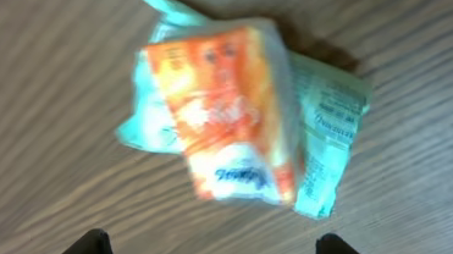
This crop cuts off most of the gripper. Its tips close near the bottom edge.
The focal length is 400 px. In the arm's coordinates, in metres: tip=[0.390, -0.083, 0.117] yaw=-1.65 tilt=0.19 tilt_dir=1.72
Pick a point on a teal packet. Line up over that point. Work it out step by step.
Teal packet: at (332, 94)
Spot straight below the gripper: (255, 118)
Gap right in the image ~ 0.030 m
Gap up in the image ~ 0.003 m
Image right, in the arm's axes = (cos(yaw), sin(yaw)) = (cos(-1.65), sin(-1.65)) = (-0.079, -0.997)
Image up, in the arm's axes = (-sin(yaw), cos(yaw)) = (0.997, -0.079)
Move = gap right * image right + gap up * image up = 0.030 * (-0.079, -0.997) + 0.003 * (0.997, -0.079) = (0.001, -0.030) m
New position = tip + move = (0.390, -0.083) + (0.001, -0.030) = (0.391, -0.113) m
Distance to move = sqrt(0.001**2 + (-0.030)**2) = 0.030 m
Already lined up (within 0.02 m)? 0.030 >= 0.02, so no
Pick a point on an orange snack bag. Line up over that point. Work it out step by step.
Orange snack bag: at (221, 70)
Spot straight below the gripper: (255, 118)
Gap right in the image ~ -0.014 m
Gap up in the image ~ 0.017 m
Image right, in the arm's axes = (cos(yaw), sin(yaw)) = (cos(-1.65), sin(-1.65)) = (-0.079, -0.997)
Image up, in the arm's axes = (-sin(yaw), cos(yaw)) = (0.997, -0.079)
Move = gap right * image right + gap up * image up = -0.014 * (-0.079, -0.997) + 0.017 * (0.997, -0.079) = (0.018, 0.013) m
New position = tip + move = (0.390, -0.083) + (0.018, 0.013) = (0.408, -0.070) m
Distance to move = sqrt(0.018**2 + 0.013**2) = 0.022 m
Already lined up (within 0.02 m)? 0.022 >= 0.02, so no
